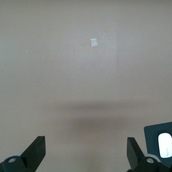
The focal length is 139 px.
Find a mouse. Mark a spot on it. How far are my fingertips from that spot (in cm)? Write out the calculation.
Where the fingertips would meet: pixel (86, 140), depth ≈ 16.4 cm
Mouse: pixel (166, 145), depth ≈ 57.4 cm
Ahead = object depth − fingertip depth = 57.4 − 16.4 = 41.0 cm
Right of the fingertips ≈ 30.5 cm
Down from the fingertips ≈ 17.8 cm
Straight-line distance = √(ahead² + right² + down²) = √(41.0² + 30.5² + 17.8²) = 54.1 cm
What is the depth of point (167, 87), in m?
0.567
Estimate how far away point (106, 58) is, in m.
0.563
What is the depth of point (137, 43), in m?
0.552
